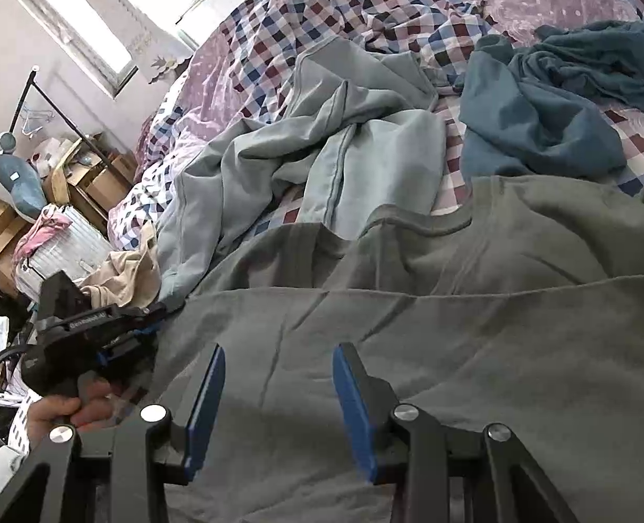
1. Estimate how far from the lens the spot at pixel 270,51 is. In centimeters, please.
57.7 centimeters, roughly.
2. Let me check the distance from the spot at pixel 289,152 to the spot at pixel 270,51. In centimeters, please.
34.9 centimeters or so.
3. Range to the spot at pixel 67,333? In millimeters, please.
The camera is 206 millimeters from the spot at pixel 67,333.
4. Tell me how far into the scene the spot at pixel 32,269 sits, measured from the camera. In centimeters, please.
It's 90.6 centimeters away.
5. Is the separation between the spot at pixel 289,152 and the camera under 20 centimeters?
no
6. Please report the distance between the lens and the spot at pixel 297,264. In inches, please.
That's 10.0 inches.
